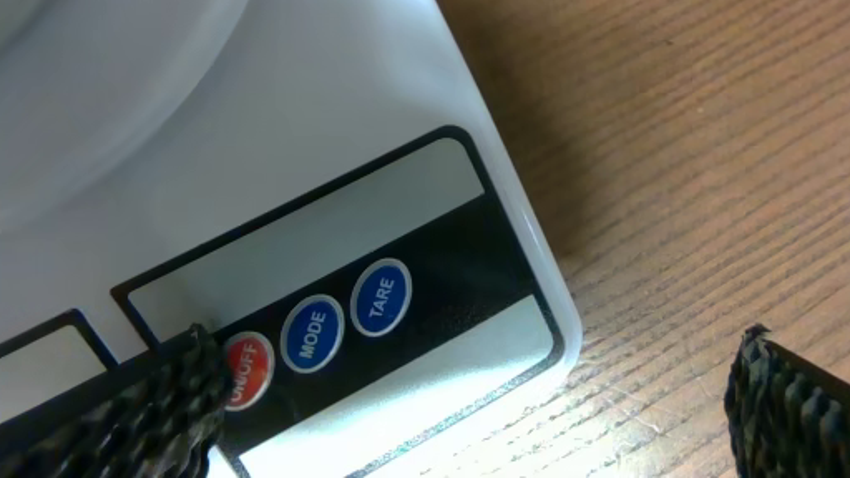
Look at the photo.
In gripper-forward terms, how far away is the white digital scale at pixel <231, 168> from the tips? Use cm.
About 1.4 cm, forward only.
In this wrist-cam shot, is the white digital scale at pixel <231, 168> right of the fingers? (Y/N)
N
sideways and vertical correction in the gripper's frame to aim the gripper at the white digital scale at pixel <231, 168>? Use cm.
You'd move 4.3 cm left and 3.3 cm up.
